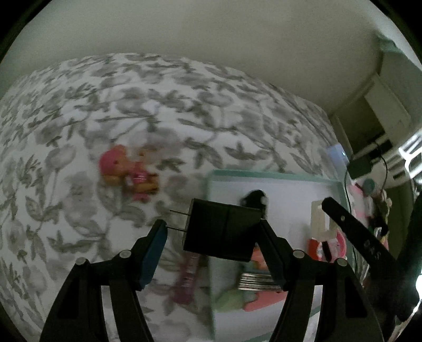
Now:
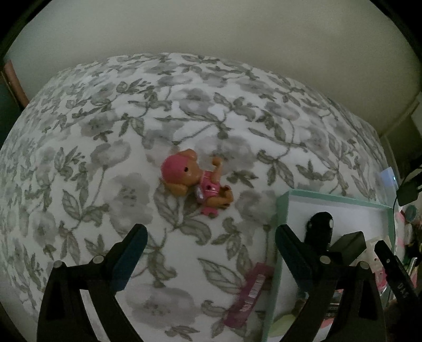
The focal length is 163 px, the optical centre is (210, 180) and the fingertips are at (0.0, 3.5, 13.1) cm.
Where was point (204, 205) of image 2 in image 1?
[135, 192]
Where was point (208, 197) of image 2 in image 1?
[137, 184]
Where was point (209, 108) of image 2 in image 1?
[142, 104]
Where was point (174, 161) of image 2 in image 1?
[106, 156]
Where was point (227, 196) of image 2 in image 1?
[153, 181]
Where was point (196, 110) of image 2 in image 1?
[131, 108]
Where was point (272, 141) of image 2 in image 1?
[199, 128]
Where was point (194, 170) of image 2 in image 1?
[124, 163]
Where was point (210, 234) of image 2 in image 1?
[145, 217]
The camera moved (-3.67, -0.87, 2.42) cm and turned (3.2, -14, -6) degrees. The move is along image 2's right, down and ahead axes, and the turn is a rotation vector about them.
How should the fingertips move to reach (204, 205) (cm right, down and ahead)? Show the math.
Match in image 1: (135, 192)
Lens distortion: too large to triangulate
Depth ≈ 16.2 cm
Right of the camera = (x - centre x) * depth / focal length = (204 - 210) * 16.2 / 163 = -0.6 cm
Down from the camera = (y - centre y) * depth / focal length = (205 - 180) * 16.2 / 163 = 2.5 cm
Offset = (right, down, depth) - fingertips = (-0.6, 2.5, 16.2) - (0.0, 3.5, 13.1) = (-0.6, -1.0, 3.1) cm
Would closing now pinch that exact spot? no
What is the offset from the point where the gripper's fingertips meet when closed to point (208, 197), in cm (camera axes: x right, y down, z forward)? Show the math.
Match in image 1: (137, 184)
Lens distortion: too large to triangulate
Depth ≈ 15.8 cm
Right of the camera = (x - centre x) * depth / focal length = (208 - 210) * 15.8 / 163 = -0.2 cm
Down from the camera = (y - centre y) * depth / focal length = (197 - 180) * 15.8 / 163 = 1.6 cm
Offset = (right, down, depth) - fingertips = (-0.2, 1.6, 15.8) - (0.0, 3.5, 13.1) = (-0.2, -1.9, 2.7) cm
Would closing now pinch that exact spot? no
